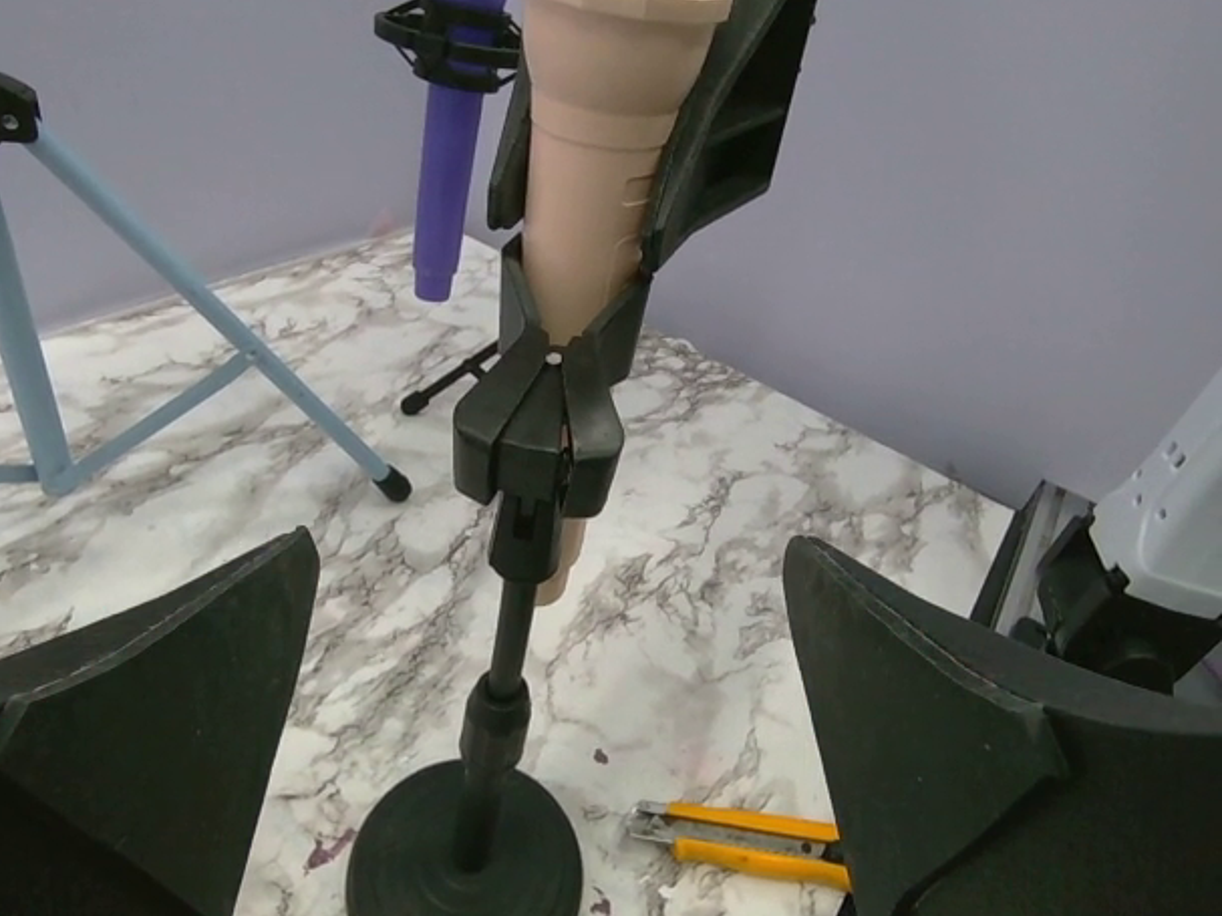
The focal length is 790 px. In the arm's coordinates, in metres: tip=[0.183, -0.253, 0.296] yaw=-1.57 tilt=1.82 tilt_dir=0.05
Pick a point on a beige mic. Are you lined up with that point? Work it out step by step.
Beige mic: pixel (615, 31)
Spot straight below the gripper: below the picture
Error right in the picture ≈ -0.001 m
Error up in the picture ≈ 0.078 m
Picture right, in the arm's axes = (cos(yaw), sin(yaw)) = (cos(-1.57), sin(-1.57)) = (0.001, -1.000)
Picture up, in the arm's axes = (-sin(yaw), cos(yaw)) = (1.000, 0.001)
Move = error right × picture right + error up × picture up = -0.001 × (0.001, -1.000) + 0.078 × (1.000, 0.001) = (0.078, 0.001) m
Target = tip + move = (0.183, -0.253) + (0.078, 0.001) = (0.261, -0.252) m
Length of the move = √(0.078² + 0.001²) = 0.078 m
Lined up (within 0.02 m)? 0.078 ≥ 0.02, so no
